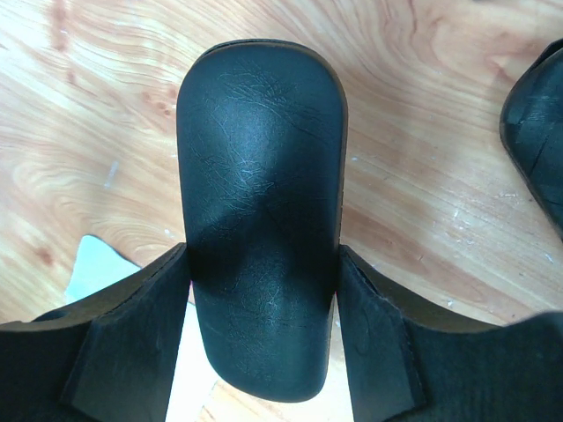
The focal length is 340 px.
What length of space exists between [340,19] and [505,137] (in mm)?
87

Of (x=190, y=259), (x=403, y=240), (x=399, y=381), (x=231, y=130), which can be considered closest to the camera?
(x=399, y=381)

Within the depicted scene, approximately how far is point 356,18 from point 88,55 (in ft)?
0.53

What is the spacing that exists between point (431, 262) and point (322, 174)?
3.49 inches

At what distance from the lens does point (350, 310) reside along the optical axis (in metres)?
0.12

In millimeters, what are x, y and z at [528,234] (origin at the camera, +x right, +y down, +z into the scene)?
(108, 10, 150)

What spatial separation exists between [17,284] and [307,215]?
0.30m

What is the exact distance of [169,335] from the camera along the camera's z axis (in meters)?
0.11

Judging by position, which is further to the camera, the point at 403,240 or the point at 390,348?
the point at 403,240

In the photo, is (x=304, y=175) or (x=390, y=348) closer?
(x=390, y=348)

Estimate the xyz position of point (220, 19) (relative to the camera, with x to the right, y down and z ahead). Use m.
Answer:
(-0.031, -0.098, 0.173)

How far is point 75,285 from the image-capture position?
26.2 centimetres

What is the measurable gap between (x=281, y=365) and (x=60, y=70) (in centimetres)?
22.4

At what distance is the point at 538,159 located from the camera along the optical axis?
0.382 feet

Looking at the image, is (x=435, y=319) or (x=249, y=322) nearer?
(x=435, y=319)

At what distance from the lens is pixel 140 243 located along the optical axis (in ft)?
0.75

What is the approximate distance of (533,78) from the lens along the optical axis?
4.55 inches

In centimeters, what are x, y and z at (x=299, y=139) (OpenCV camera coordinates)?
(0.6, -2.2, 10.8)

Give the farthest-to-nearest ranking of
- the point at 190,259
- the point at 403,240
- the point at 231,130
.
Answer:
the point at 403,240 > the point at 190,259 > the point at 231,130

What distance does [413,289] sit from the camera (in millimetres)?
173

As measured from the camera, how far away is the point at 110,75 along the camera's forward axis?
8.06 inches

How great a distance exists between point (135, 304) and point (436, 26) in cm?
15.4

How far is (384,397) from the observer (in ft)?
0.27
